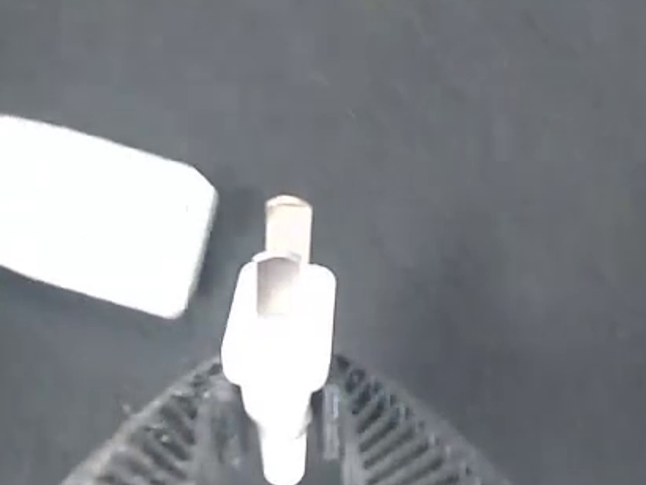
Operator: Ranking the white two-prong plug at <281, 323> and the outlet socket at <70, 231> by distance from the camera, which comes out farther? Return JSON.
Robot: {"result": "outlet socket"}
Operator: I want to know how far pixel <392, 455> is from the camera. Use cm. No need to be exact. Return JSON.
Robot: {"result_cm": 10}
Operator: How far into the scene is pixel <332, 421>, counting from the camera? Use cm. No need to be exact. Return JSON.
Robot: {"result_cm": 12}
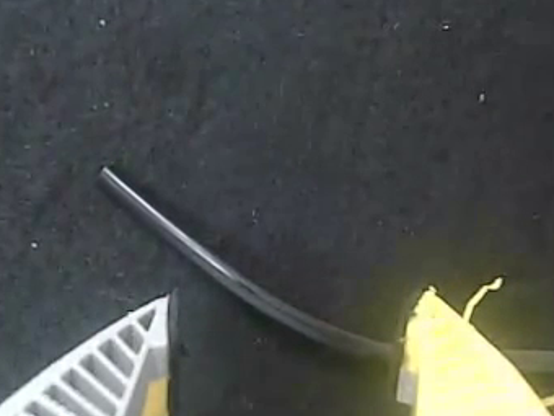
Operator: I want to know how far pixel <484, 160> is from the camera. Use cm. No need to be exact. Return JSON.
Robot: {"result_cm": 17}
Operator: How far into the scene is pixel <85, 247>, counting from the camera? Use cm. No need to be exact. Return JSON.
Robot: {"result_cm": 15}
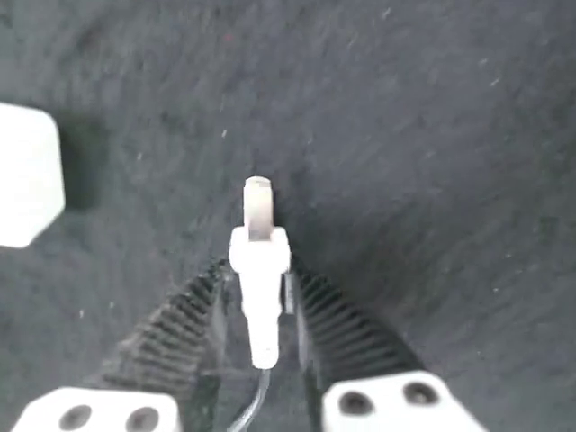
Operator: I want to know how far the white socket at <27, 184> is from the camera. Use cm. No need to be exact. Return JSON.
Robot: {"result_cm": 10}
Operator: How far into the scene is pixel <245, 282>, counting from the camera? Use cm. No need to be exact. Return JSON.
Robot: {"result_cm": 12}
